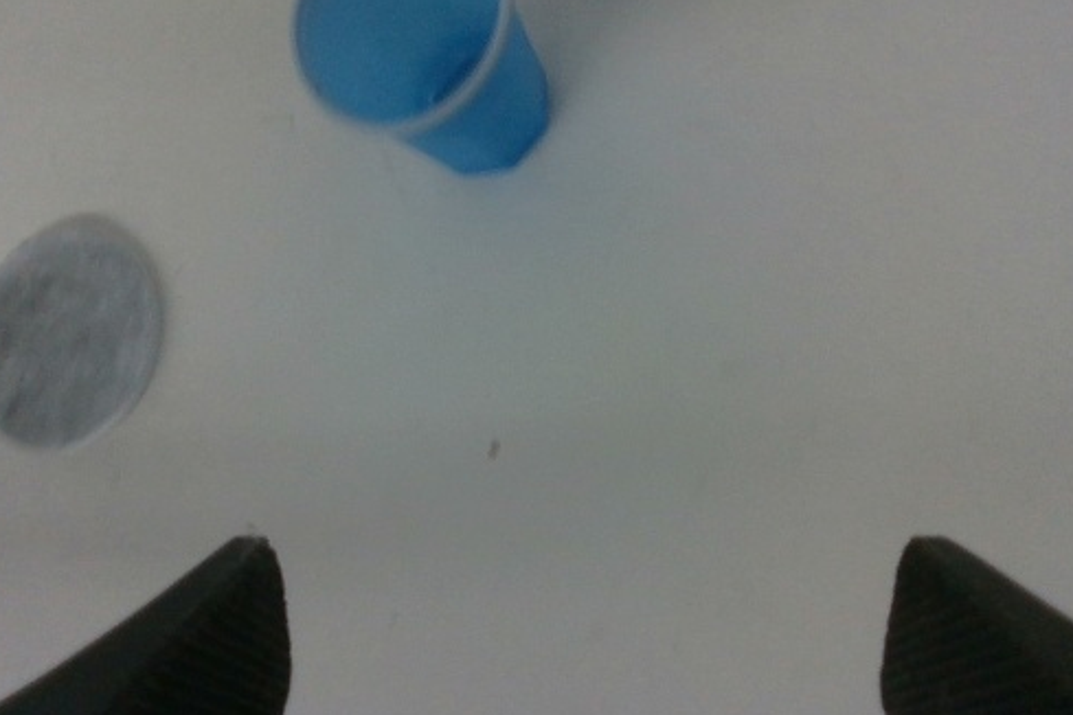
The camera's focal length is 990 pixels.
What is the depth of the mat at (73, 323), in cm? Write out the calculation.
Physical size ≈ 9.9 cm
Endpoints: (14, 442), (122, 226)
Size in pixels = √((122 - 14)² + (442 - 226)²) = 241 px
Depth = focal length × physical size / size in pixels = 990 × 9.9 / 241 = 40.7 cm
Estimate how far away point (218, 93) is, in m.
0.411
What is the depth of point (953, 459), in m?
0.298
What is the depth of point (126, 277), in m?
0.407
